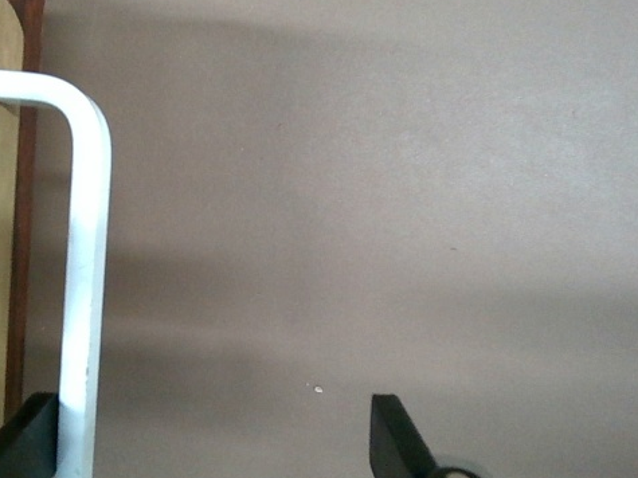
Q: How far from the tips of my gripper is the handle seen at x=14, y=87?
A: 11.4 cm.
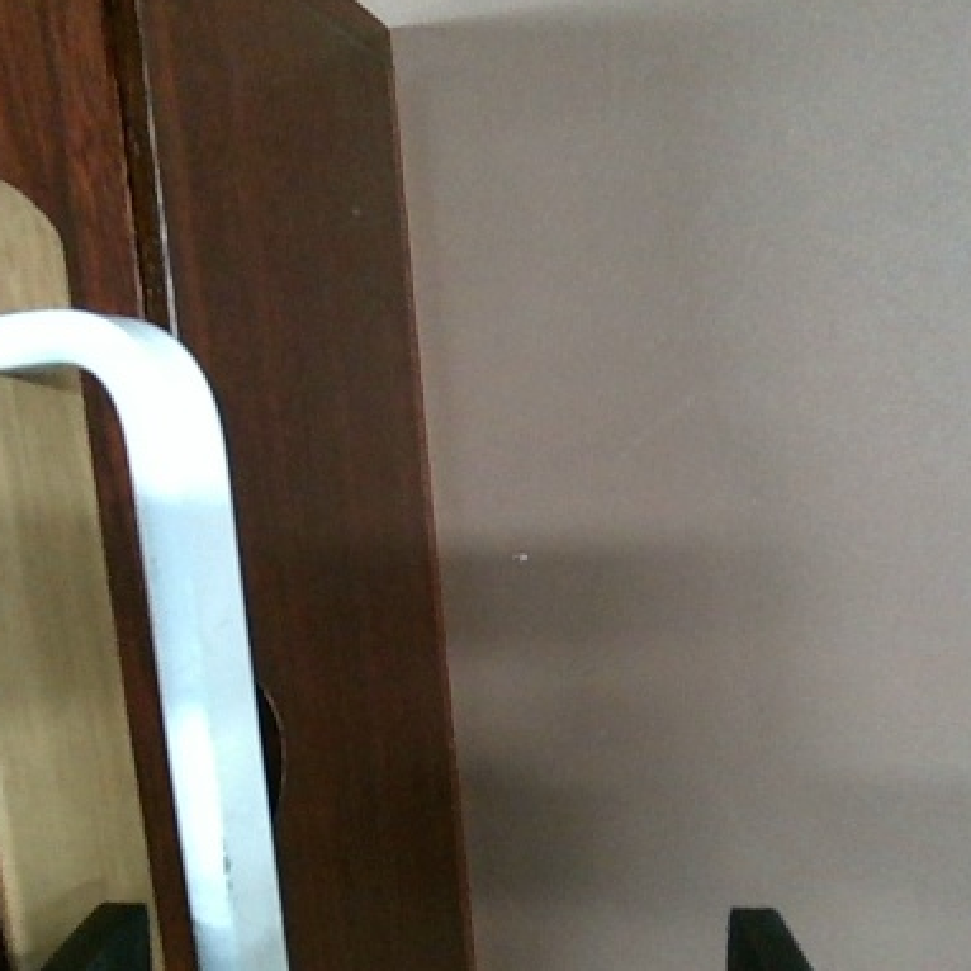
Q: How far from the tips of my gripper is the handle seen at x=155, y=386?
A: 10.2 cm.
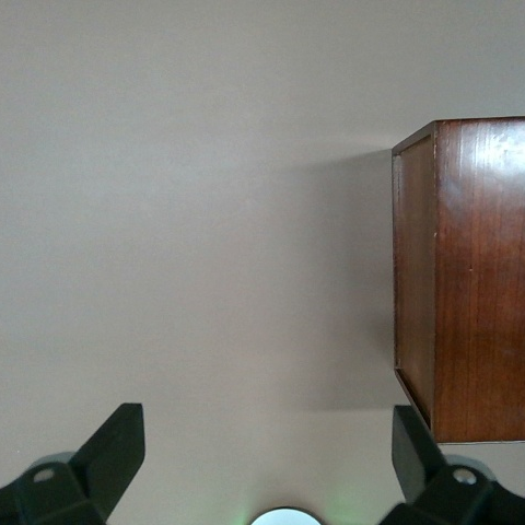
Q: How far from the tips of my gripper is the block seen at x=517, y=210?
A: 36.9 cm.
